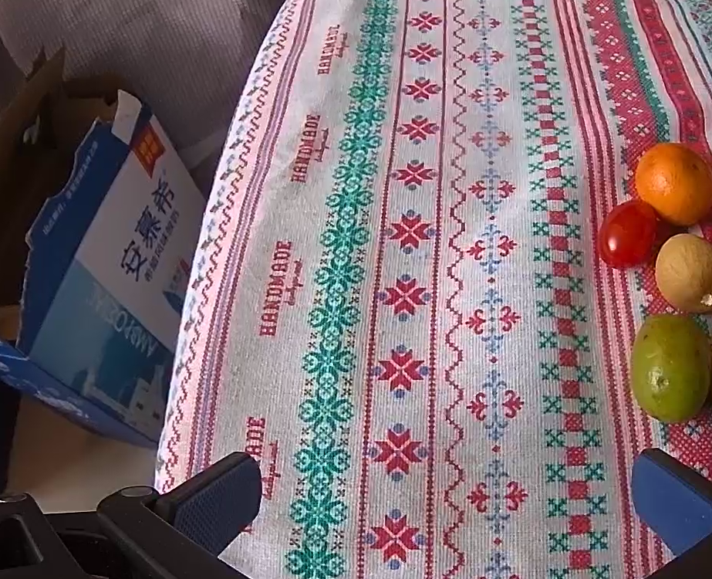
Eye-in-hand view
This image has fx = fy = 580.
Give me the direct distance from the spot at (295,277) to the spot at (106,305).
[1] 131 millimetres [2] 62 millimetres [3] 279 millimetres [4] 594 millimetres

3

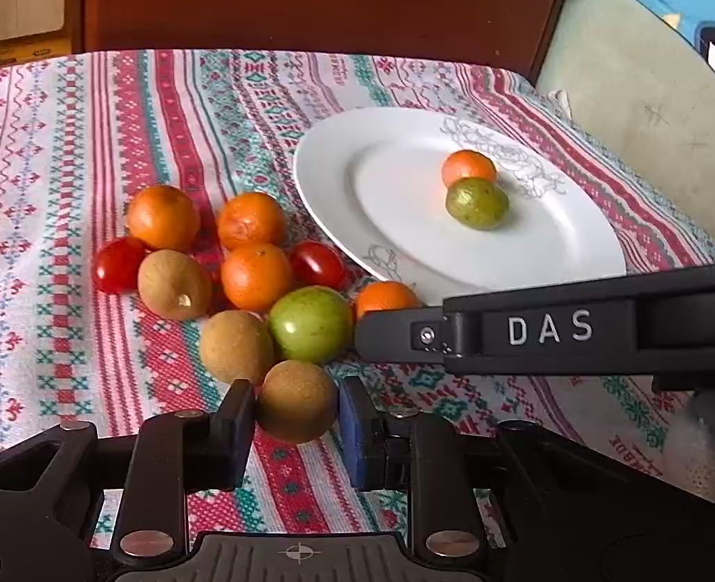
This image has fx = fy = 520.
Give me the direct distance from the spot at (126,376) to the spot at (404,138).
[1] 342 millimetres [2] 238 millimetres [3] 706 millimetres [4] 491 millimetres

2

